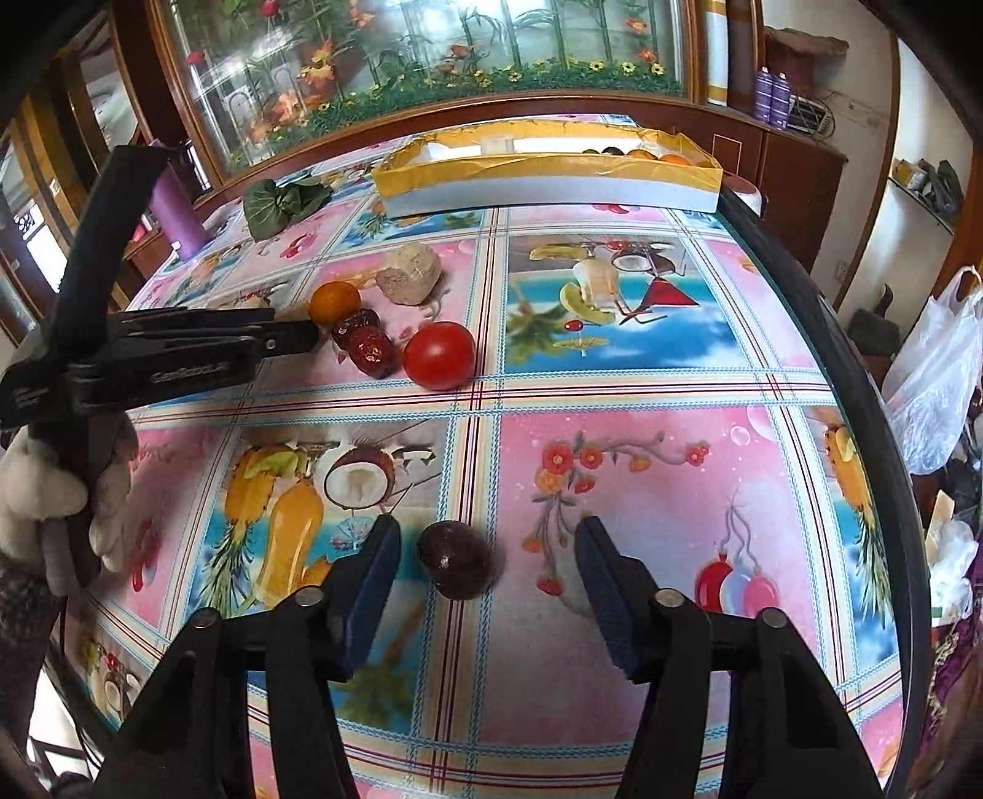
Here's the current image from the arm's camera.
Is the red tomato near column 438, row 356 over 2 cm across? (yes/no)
yes

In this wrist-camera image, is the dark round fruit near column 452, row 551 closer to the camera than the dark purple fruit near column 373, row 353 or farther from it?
closer

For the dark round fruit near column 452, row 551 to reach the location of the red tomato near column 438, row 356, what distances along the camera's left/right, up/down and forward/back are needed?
left 1.0 cm, then up 6.6 cm, then forward 4.4 cm

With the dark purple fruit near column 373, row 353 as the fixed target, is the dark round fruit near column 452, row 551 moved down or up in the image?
up

